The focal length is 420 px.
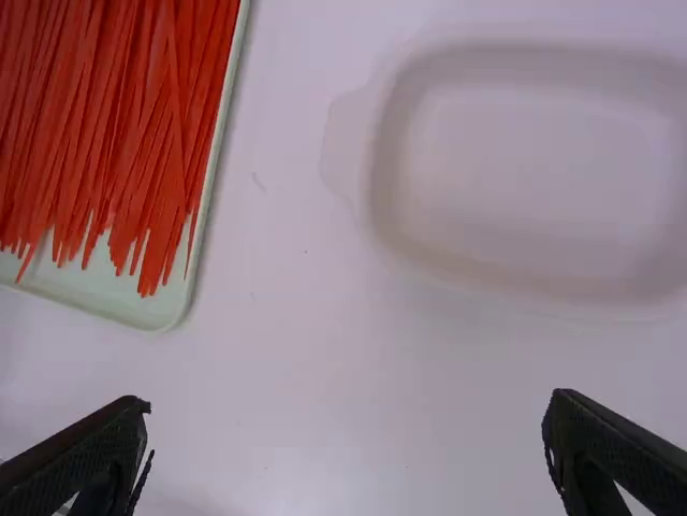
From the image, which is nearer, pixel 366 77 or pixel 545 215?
pixel 545 215

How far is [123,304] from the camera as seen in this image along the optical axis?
0.33 metres

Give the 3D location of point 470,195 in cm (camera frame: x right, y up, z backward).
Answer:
(8.0, 4.3, -26.7)

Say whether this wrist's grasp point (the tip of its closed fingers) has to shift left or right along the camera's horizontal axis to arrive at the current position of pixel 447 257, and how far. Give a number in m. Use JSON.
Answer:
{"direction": "right", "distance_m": 0.065}

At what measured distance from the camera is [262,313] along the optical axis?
30.5 centimetres

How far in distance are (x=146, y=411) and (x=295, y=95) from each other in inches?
10.48

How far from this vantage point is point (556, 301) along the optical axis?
0.786 ft

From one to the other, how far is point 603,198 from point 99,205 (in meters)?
0.35

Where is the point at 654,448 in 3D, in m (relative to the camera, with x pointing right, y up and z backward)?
(0.049, -0.029, -0.066)

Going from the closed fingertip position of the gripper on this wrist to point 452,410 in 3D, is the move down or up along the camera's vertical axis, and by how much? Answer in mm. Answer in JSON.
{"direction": "down", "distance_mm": 62}

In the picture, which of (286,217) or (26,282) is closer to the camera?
(286,217)

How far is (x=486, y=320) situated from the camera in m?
0.27

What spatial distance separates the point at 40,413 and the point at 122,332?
112 mm

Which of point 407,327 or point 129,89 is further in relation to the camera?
point 129,89

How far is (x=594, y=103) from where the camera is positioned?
24.8 cm

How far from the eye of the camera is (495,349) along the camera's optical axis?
0.27m

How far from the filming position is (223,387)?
12.34 inches

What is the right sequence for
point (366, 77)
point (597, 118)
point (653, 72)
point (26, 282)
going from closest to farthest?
point (653, 72) → point (597, 118) → point (366, 77) → point (26, 282)

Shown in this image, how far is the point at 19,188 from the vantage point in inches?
13.42

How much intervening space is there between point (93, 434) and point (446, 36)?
245 millimetres

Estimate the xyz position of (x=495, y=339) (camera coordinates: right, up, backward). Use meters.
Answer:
(0.096, -0.049, -0.268)

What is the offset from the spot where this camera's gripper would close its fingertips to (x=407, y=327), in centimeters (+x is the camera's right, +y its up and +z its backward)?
(4.1, -0.8, -18.6)

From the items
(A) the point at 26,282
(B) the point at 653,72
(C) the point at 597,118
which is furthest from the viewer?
(A) the point at 26,282

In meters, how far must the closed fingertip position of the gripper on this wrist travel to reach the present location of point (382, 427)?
0.21

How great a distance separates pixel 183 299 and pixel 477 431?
0.739ft

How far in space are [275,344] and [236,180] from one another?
122 millimetres

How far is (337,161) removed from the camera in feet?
0.81
